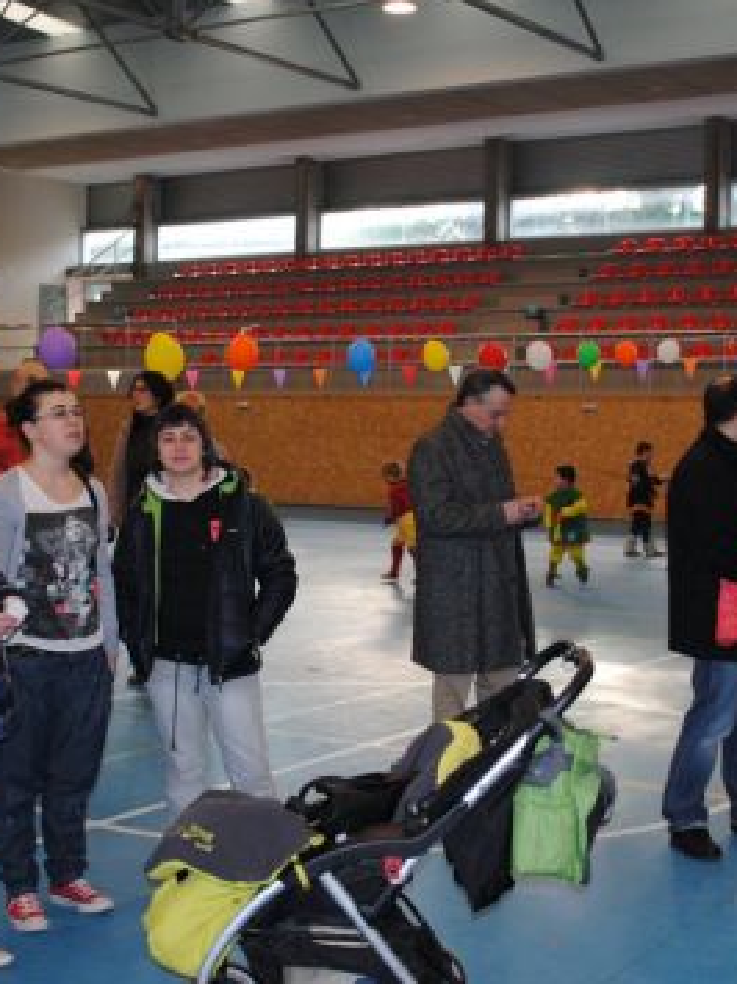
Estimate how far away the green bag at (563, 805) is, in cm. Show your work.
Opposite edges: (586, 727), (538, 878)
Real size ≈ 38.5 cm
Apparent size = √((586 - 538)² + (878 - 727)²) = 158 px
Focal length ≈ 1450 px
Distance = focal length × real size / apparent size = 1450 × 38.5 / 158 = 353.3 cm
